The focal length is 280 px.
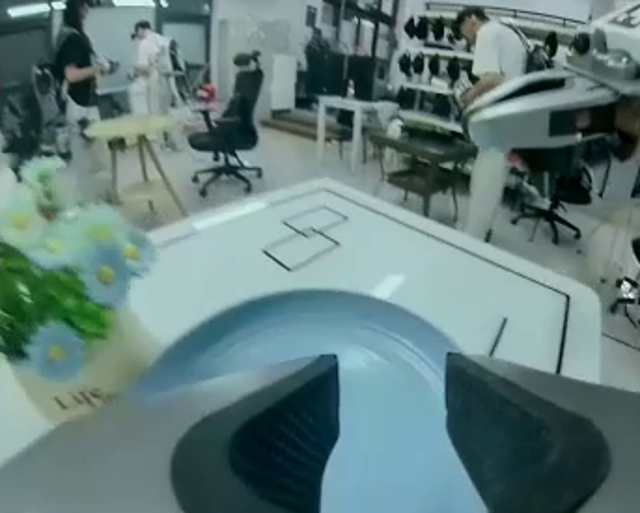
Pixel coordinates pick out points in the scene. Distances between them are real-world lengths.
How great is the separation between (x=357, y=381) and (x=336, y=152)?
3.806m

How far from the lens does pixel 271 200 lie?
56.0 centimetres

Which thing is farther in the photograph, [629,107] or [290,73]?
[290,73]

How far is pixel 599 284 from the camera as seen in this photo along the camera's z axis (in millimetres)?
1395

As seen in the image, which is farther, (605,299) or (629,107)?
(605,299)

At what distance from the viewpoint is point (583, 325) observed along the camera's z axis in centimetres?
27.4

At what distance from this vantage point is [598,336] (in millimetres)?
255

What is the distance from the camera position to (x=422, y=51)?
8.233 ft

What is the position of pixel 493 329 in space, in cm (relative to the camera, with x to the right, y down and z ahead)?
(20.2, 9.4, 29.4)

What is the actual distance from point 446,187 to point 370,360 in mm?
2004

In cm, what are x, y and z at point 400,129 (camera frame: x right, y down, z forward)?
(53.5, -88.5, 177.3)

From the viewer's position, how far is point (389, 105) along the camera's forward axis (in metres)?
2.864

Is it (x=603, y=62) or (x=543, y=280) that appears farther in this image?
(x=543, y=280)

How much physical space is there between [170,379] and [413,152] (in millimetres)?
1713

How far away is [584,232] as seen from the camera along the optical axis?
1943mm

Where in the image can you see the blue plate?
(346, 362)

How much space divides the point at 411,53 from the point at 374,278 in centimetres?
337.3

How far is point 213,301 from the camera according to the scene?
342 mm
